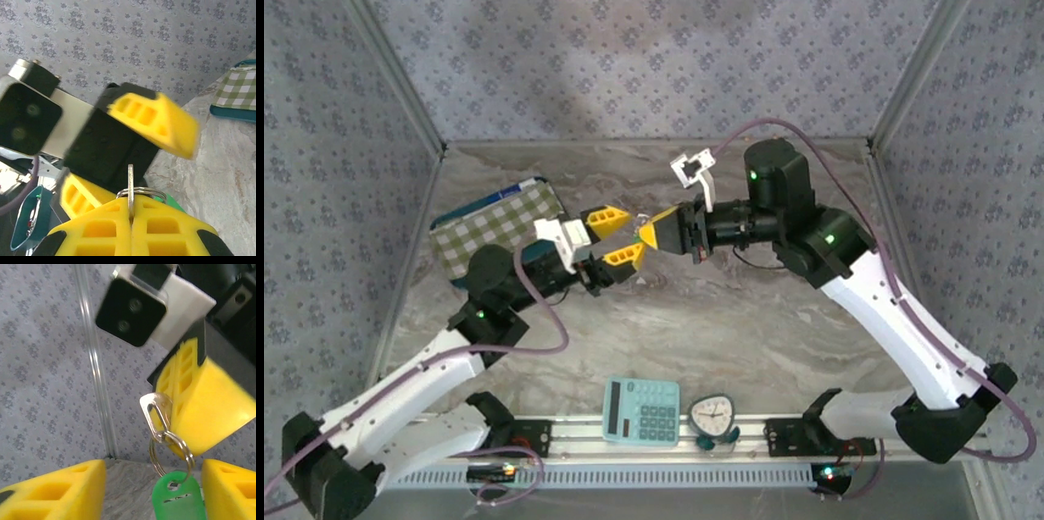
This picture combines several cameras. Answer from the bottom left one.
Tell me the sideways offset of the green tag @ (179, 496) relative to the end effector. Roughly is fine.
1 cm to the right.
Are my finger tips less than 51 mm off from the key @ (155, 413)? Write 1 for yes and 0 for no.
1
